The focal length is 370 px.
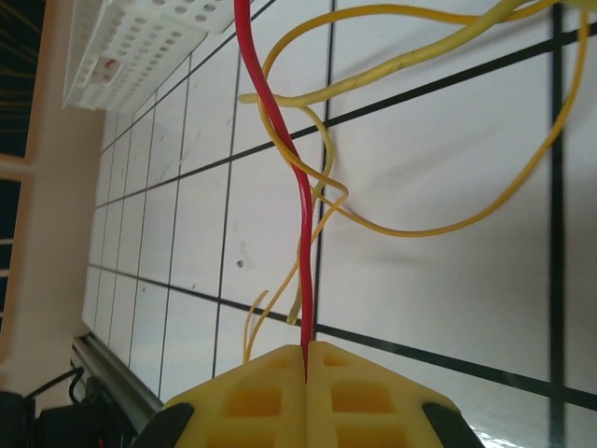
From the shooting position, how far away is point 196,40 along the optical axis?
327 mm

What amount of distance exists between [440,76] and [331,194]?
0.07 m

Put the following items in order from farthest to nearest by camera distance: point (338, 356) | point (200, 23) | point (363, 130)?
point (200, 23), point (363, 130), point (338, 356)

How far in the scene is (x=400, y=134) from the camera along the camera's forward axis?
14.9 cm

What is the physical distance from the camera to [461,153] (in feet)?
0.42

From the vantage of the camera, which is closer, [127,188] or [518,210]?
[518,210]

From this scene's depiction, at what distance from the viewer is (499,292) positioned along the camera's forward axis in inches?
4.46

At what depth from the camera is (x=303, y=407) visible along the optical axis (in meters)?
0.06

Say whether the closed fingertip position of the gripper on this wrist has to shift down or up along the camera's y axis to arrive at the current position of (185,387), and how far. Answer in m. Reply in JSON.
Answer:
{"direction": "down", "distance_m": 0.089}

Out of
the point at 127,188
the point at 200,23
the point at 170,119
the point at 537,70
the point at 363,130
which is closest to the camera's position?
the point at 537,70

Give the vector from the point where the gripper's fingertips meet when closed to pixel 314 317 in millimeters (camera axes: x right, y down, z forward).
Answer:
(6, 9, 84)

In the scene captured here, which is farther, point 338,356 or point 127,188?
point 127,188

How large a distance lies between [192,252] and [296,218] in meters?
0.14

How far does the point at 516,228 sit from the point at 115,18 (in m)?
0.31

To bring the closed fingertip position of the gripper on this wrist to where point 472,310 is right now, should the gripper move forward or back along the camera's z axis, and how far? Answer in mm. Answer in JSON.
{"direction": "forward", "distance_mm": 26}

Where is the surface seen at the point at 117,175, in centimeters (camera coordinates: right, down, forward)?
(-27.0, -7.9, 54.6)

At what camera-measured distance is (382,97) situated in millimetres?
159

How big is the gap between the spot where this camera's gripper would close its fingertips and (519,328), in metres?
0.07

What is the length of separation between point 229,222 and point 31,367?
0.64m

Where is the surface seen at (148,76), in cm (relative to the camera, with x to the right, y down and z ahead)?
(-15.9, -16.1, 38.9)

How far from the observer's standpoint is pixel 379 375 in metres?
0.07

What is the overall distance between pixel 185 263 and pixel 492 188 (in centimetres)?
25.1

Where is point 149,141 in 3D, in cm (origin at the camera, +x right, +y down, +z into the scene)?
(-17.4, -10.1, 42.9)

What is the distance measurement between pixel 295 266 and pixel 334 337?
0.140 feet

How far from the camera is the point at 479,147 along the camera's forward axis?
123 mm

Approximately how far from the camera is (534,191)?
10.8 cm

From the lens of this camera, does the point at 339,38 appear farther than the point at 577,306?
Yes
